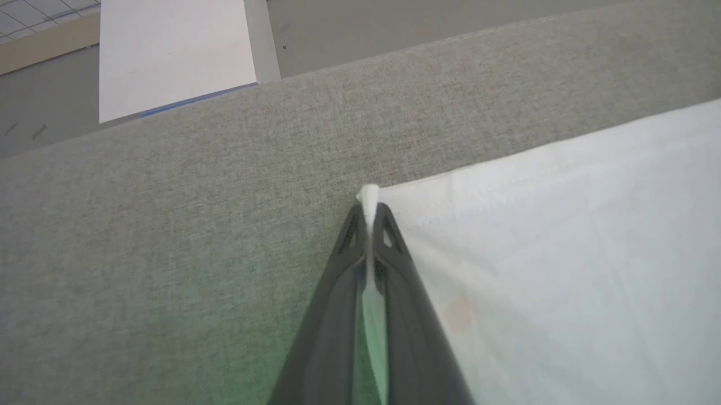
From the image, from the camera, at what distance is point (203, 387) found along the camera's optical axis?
9.0 centimetres

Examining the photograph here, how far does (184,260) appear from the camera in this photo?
0.332ft

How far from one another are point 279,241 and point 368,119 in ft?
0.197

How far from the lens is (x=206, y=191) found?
0.108 m

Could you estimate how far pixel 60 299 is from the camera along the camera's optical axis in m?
0.101

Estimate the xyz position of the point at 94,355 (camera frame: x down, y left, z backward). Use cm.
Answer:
(6.0, 9.6, -9.4)

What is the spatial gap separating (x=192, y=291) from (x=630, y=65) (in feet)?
0.673

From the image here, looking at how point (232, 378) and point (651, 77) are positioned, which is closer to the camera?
point (232, 378)

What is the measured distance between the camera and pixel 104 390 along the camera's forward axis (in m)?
0.091

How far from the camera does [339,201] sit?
0.338ft

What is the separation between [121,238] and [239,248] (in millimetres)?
50

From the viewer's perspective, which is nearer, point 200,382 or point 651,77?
point 200,382

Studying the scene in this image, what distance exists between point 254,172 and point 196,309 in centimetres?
5.3

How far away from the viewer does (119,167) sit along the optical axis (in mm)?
116

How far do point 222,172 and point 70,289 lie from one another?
0.074 metres

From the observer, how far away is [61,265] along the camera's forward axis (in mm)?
104

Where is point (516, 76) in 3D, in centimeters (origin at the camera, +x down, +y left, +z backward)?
(-5.1, -6.9, -11.8)

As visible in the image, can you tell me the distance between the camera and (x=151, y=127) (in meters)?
0.122

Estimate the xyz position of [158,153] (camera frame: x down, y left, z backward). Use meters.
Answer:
(-0.017, 0.085, -0.116)

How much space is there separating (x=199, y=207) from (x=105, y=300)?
49 millimetres
